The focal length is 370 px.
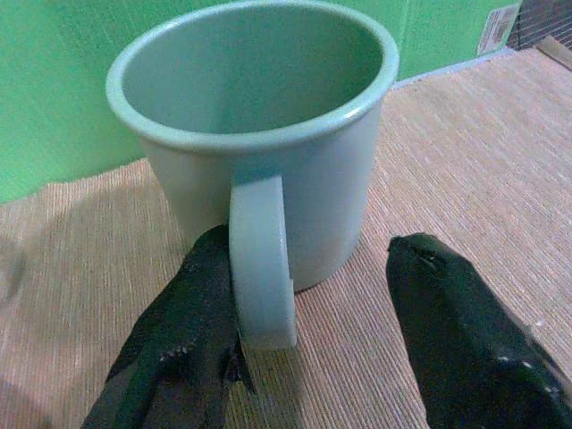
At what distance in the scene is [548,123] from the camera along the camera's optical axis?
0.718 ft

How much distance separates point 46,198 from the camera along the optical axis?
0.207m

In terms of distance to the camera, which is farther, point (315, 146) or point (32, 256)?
point (32, 256)

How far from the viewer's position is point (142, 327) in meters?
0.067

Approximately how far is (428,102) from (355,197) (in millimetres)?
162

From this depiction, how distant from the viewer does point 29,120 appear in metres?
0.189

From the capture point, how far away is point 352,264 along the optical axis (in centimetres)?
16.0

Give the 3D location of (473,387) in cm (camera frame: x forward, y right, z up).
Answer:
(6.2, 3.2, -3.0)

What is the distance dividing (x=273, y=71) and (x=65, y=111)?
12.3 centimetres

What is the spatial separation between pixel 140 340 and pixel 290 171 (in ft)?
0.160

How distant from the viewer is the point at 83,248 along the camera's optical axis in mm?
180

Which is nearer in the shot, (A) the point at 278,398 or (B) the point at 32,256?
(A) the point at 278,398

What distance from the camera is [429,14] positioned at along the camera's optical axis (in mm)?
246

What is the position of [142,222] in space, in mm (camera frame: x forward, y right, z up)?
(186, -76, -3)

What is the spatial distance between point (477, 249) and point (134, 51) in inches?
6.23

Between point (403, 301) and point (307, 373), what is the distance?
0.191 feet

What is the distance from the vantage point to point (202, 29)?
129 millimetres

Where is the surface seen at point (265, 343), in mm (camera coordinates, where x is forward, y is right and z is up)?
(86, -6, -30)

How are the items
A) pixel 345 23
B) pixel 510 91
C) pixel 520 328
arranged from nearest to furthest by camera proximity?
pixel 520 328 < pixel 345 23 < pixel 510 91

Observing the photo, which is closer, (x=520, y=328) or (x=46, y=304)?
(x=520, y=328)

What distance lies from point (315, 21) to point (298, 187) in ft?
0.231

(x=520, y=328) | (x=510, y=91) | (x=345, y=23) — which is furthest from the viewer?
(x=510, y=91)

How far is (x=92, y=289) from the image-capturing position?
163 mm
